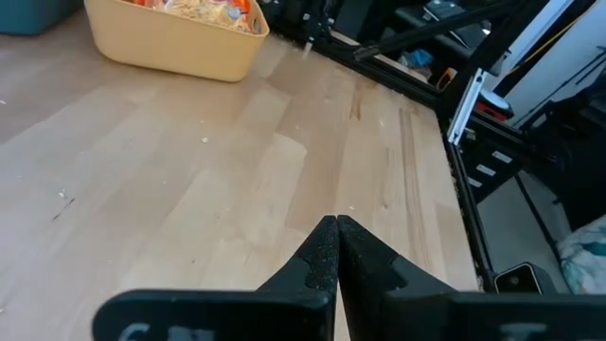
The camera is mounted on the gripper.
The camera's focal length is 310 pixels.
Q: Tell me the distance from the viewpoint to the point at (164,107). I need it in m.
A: 0.349 m
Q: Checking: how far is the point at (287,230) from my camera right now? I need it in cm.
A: 30.1 cm
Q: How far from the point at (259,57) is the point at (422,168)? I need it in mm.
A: 327 mm
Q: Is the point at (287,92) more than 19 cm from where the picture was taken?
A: yes
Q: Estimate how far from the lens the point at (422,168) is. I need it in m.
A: 0.484 m
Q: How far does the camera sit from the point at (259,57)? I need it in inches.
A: 20.5 in
